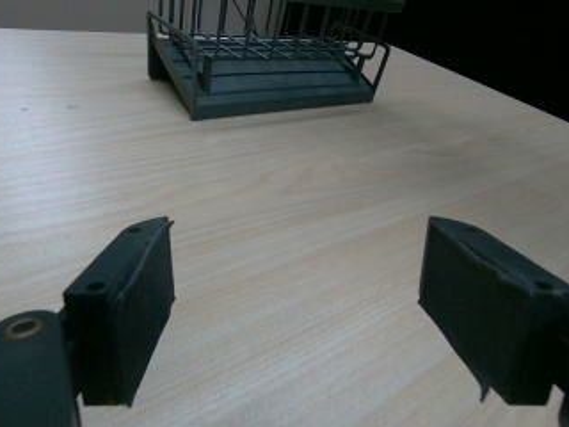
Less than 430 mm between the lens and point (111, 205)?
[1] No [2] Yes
[2] Yes
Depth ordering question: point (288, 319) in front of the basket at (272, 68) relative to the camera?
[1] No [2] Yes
[2] Yes
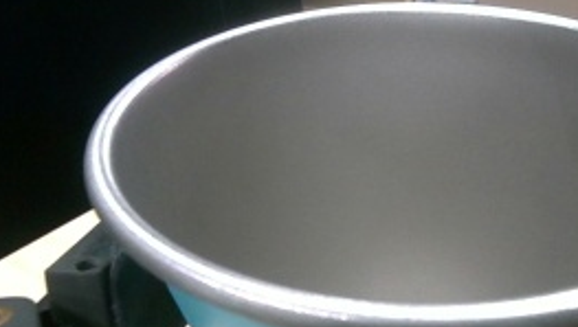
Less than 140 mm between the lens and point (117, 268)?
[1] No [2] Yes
[2] Yes
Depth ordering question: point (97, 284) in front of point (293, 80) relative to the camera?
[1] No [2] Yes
[2] Yes
